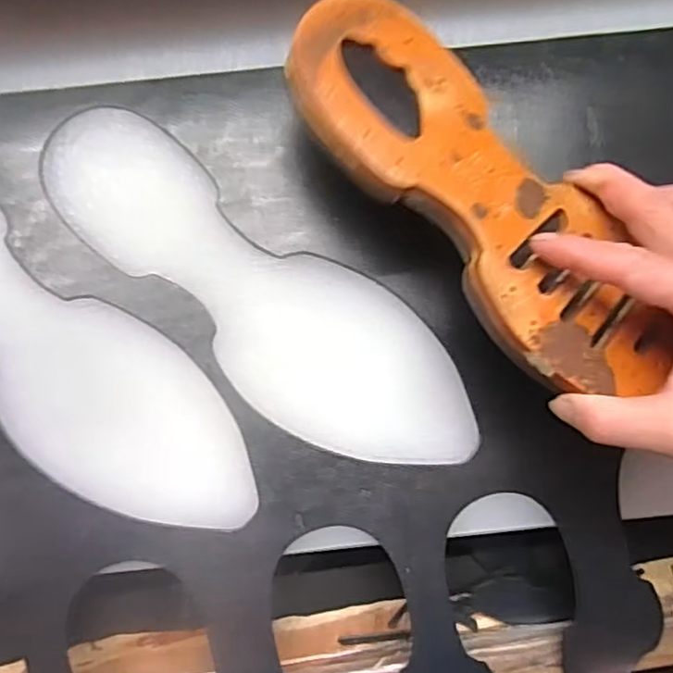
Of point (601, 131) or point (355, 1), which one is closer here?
point (355, 1)

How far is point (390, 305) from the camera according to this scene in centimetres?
37.7

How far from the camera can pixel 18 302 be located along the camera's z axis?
0.360 meters

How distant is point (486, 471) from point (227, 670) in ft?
0.605

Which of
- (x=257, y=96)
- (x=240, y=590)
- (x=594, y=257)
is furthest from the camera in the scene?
(x=257, y=96)

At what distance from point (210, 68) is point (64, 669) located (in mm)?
349

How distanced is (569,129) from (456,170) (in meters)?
0.125

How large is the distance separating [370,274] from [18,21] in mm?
287

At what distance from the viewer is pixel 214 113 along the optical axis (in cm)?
37.9

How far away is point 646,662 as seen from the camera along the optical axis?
39.5 cm

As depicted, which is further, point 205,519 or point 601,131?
point 601,131

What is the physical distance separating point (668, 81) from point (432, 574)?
334 mm

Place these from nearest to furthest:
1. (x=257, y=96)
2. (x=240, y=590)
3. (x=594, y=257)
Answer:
(x=594, y=257) < (x=240, y=590) < (x=257, y=96)

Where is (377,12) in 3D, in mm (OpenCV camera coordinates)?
(20, -159, 329)

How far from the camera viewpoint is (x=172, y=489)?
0.354 metres

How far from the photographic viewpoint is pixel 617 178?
0.327m

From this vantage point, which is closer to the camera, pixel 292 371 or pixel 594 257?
pixel 594 257

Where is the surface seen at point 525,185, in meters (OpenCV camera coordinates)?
(0.096, -0.076, 0.332)

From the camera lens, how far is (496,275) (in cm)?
31.5

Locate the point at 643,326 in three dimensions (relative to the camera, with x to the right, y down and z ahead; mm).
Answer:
(154, -5, 324)

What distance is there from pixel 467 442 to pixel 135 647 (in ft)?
0.792

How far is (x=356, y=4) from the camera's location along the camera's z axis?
32.7cm

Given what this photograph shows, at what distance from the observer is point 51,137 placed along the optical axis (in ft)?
1.221
